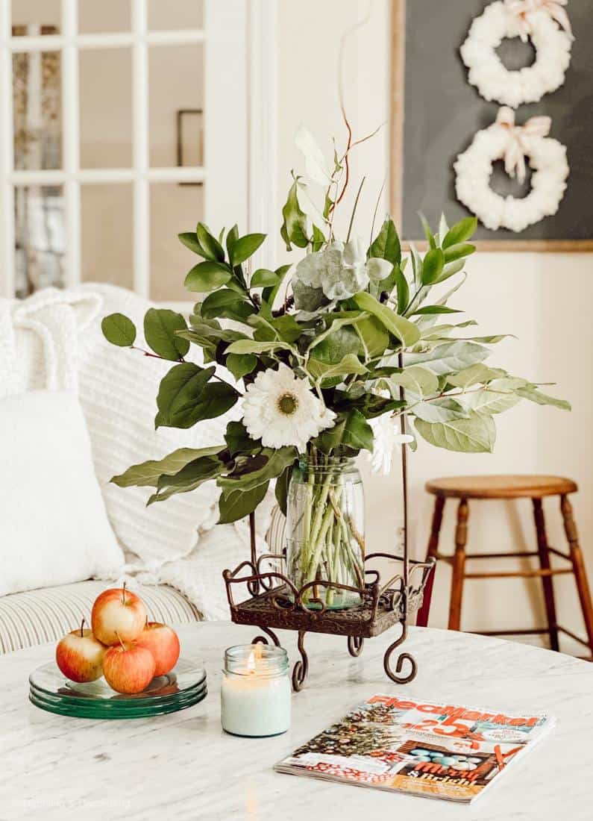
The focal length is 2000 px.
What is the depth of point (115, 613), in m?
2.328
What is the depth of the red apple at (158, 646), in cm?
236.1
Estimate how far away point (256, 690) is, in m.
2.230
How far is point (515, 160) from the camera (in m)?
4.450
